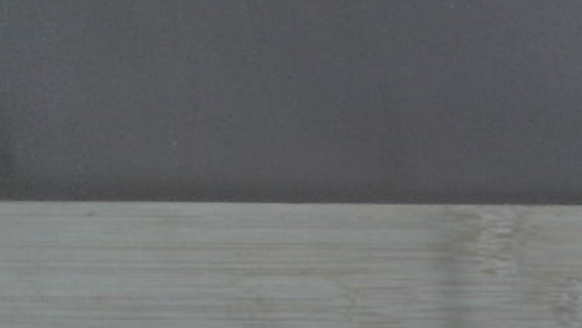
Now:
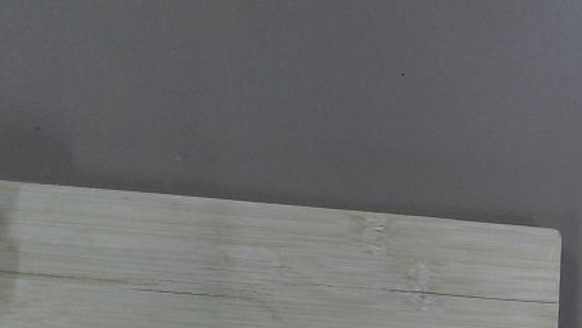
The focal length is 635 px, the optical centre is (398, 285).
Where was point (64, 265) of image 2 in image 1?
out of view
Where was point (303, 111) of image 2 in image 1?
[363, 51]
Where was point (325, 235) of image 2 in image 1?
[417, 249]
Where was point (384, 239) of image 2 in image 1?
[514, 248]
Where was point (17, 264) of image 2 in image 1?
out of view
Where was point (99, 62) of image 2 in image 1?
[42, 3]
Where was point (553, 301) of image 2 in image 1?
out of view
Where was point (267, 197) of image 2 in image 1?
[316, 193]
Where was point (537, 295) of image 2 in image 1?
out of view
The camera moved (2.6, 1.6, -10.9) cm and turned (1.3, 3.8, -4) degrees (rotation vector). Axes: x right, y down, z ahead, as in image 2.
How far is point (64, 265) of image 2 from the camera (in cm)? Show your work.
In image 1: out of view, so can't triangulate
Estimated depth ≈ 26.4 cm
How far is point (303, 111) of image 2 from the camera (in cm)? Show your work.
In image 1: (363, 51)
Lens distortion: small
Without the rotation = (363, 51) rotated by (-1.3, -3.8, 4) degrees = (337, 63)
Parallax in y = 63 - 111 = -48 px
Pixels from centre = 63 - 285 = -222 px
Depth = (focal length × move down - pixels from centre × move ahead) / parallax = (635 × 1.6 - (-222) × (-10.9)) / (-48) = (1016 - 2419.8) / (-48) = -1403.8 / (-48) = 29.2 cm
